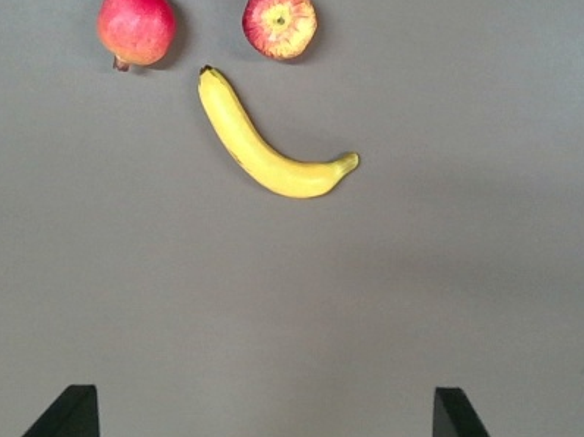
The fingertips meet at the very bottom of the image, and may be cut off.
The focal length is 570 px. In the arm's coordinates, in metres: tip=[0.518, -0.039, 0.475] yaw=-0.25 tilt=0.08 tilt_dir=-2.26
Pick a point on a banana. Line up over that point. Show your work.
Banana: pixel (288, 178)
Spot straight below the gripper: (306, 192)
Offset right in the picture ≈ -0.019 m
Offset up in the picture ≈ 0.016 m
Picture right, in the arm's axes = (cos(yaw), sin(yaw)) = (cos(-0.25), sin(-0.25)) = (0.969, -0.247)
Picture up, in the arm's axes = (-sin(yaw), cos(yaw)) = (0.247, 0.969)
Move = offset right × picture right + offset up × picture up = -0.019 × (0.969, -0.247) + 0.016 × (0.247, 0.969) = (-0.014, 0.020) m
New position = tip + move = (0.518, -0.039) + (-0.014, 0.020) = (0.504, -0.019) m
Distance to move = √((-0.014)² + 0.020²) = 0.024 m
Already lined up (within 0.02 m)? 0.024 ≥ 0.02, so no
